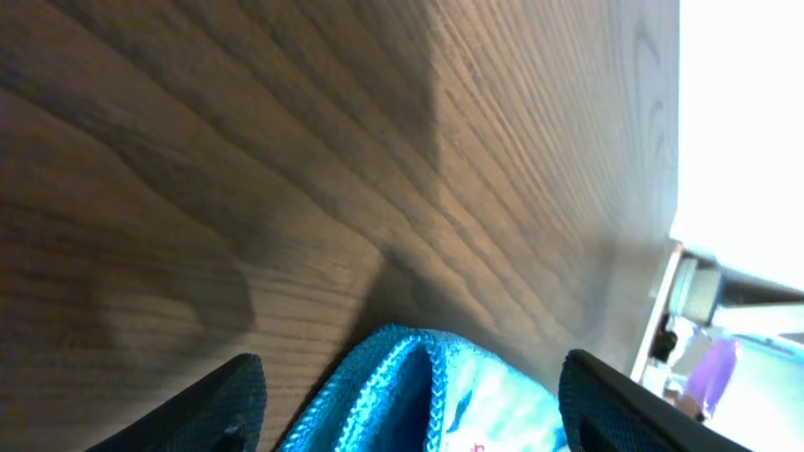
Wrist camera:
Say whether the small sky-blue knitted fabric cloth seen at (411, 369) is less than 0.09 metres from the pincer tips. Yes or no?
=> Yes
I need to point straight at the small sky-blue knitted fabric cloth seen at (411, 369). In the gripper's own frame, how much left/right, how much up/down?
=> Right: 0.003 metres, then down: 0.030 metres
